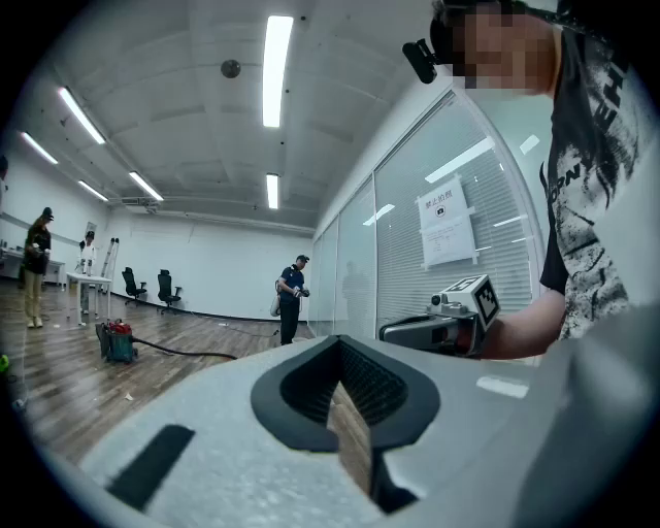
The depth at point <273, 336> is 284 centimeters.
Measured from the camera, point <388, 299> is 121 centimeters away.
Of point <326, 134> and point <290, 212>, the camera is closer to point <326, 134>.
